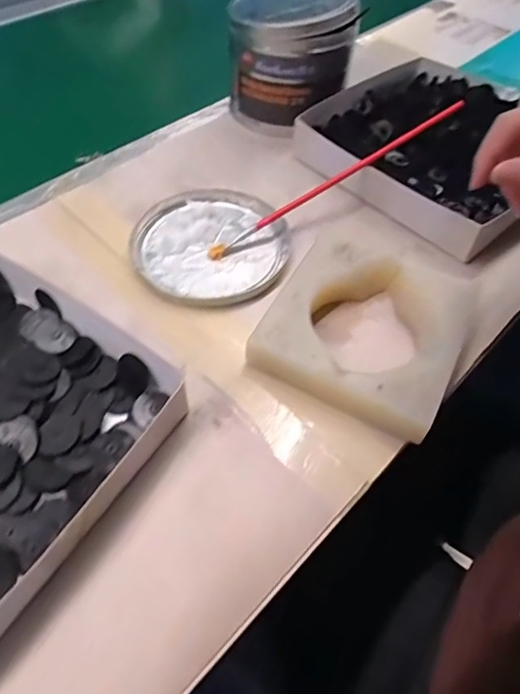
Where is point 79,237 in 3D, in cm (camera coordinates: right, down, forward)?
(-15.4, -9.4, 40.8)

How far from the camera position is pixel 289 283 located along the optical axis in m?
0.358

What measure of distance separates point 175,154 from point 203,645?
0.402 m

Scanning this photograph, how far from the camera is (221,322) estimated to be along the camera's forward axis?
0.363m

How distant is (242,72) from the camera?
0.469 m

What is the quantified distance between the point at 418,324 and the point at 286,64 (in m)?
0.279

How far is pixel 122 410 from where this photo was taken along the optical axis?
1.045 ft

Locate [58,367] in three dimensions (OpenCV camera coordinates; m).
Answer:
(-0.133, 0.012, 0.324)

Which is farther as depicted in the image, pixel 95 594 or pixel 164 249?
pixel 164 249

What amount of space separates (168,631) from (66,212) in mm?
330

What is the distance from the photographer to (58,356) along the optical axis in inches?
12.95

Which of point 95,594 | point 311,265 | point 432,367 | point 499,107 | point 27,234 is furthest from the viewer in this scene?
point 499,107

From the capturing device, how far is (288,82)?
1.499ft

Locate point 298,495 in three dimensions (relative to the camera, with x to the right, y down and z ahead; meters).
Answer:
(0.022, 0.084, 0.298)

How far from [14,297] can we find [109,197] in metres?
0.125

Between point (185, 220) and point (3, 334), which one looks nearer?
point (3, 334)

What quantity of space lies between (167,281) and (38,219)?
0.135m

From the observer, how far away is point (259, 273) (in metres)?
0.392

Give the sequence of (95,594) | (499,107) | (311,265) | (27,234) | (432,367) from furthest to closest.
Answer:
(499,107) → (27,234) → (311,265) → (432,367) → (95,594)

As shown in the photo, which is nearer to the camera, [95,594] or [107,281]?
[95,594]

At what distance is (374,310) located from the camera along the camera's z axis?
0.380 meters

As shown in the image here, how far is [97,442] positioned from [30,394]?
54mm

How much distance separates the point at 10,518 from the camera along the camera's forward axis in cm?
27.4
